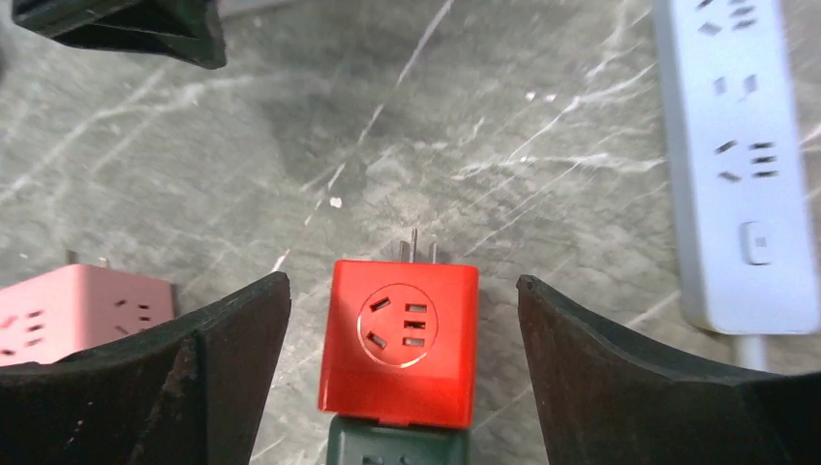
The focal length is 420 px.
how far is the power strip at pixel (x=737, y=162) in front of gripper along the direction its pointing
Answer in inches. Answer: 2.3
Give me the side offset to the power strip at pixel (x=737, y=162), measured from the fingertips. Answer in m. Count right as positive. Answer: 0.145
